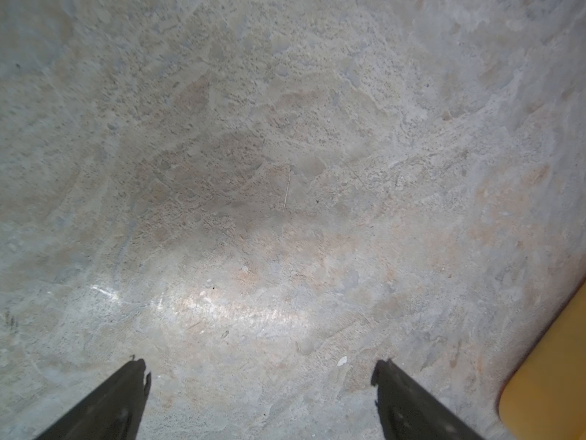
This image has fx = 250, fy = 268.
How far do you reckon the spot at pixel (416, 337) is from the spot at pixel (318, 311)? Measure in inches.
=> ~4 inches.
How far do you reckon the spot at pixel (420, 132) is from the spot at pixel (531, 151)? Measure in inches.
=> ~5 inches.
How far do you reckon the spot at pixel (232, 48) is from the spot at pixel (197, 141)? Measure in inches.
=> ~2 inches.
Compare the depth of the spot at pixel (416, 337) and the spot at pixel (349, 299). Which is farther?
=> The spot at pixel (416, 337).
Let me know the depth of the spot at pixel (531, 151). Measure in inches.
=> ~9 inches.
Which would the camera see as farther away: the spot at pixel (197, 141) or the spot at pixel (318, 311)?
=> The spot at pixel (318, 311).
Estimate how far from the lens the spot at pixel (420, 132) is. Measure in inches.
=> ~7 inches.
